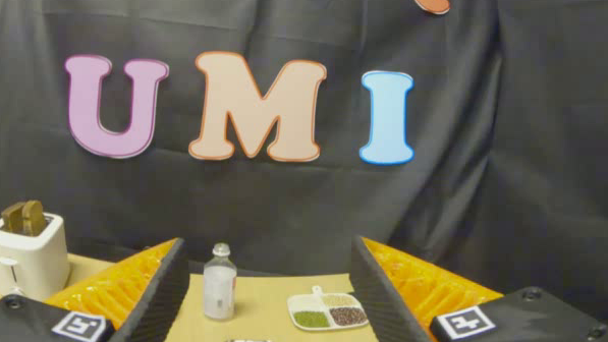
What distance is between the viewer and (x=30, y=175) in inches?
28.45

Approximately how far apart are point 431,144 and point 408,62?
30.8 cm

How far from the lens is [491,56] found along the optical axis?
1063 mm

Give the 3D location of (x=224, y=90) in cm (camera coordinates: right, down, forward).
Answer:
(-21.0, -24.2, 83.9)

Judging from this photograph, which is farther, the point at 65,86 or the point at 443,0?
the point at 443,0

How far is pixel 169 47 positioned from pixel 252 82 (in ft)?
0.847

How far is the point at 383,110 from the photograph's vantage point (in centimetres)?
95.3

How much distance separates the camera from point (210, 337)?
1.762 ft

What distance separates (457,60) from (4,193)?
1574mm

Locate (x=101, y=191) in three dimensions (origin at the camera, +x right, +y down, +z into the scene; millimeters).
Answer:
(-542, 89, 790)

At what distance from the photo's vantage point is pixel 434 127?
990mm

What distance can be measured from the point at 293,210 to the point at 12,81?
93.7 centimetres

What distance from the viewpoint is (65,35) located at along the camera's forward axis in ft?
2.294

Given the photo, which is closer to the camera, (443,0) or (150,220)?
(150,220)

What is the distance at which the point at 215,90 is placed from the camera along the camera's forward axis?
2.731ft

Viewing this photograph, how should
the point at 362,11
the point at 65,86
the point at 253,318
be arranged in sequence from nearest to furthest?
the point at 253,318, the point at 65,86, the point at 362,11

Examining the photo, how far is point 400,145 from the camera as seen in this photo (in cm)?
97.2

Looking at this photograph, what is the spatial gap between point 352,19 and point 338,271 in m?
0.876

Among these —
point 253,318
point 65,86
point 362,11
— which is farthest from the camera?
point 362,11

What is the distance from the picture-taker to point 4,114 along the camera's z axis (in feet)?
2.205

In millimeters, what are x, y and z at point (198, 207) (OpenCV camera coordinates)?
(-279, 119, 863)

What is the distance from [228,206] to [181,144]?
0.227m

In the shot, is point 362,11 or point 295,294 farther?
point 362,11
